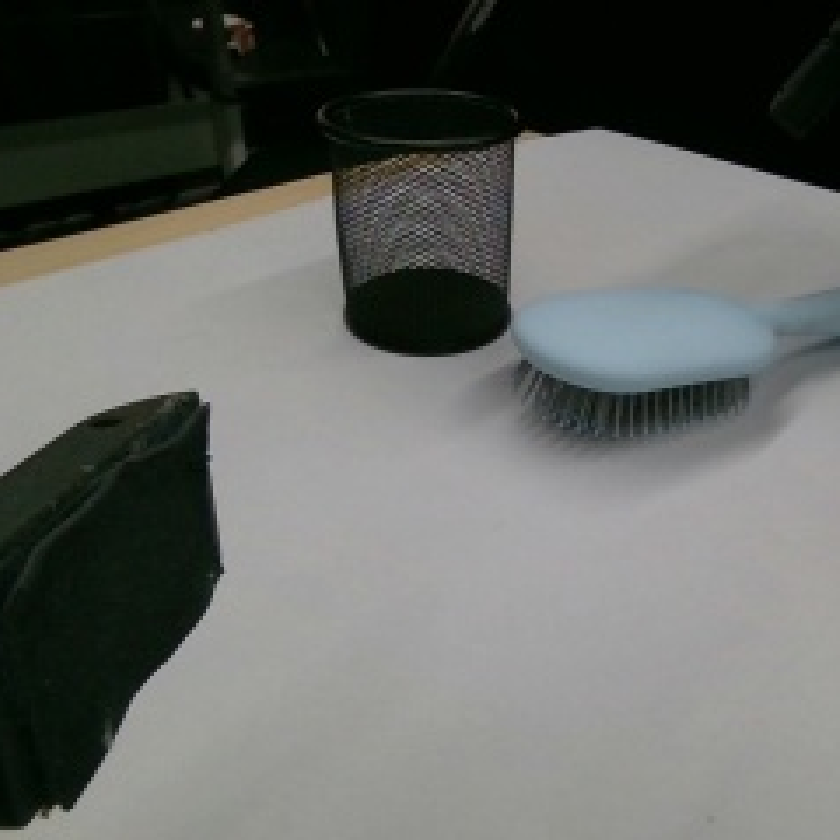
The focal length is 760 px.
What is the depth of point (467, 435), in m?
0.306
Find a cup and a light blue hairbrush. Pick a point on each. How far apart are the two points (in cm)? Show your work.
Cup: pixel (404, 148), depth ≈ 29.5 cm
Light blue hairbrush: pixel (645, 358), depth ≈ 28.6 cm
Offset in the image plane ≈ 12.4 cm
Depth offset = 29.5 − 28.6 = 0.9 cm
Total distance = √(offset in the image plane² + depth offset²) = √(12.4² + 0.9²) = 12.4 cm
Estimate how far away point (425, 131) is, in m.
0.355
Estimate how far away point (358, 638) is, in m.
0.222
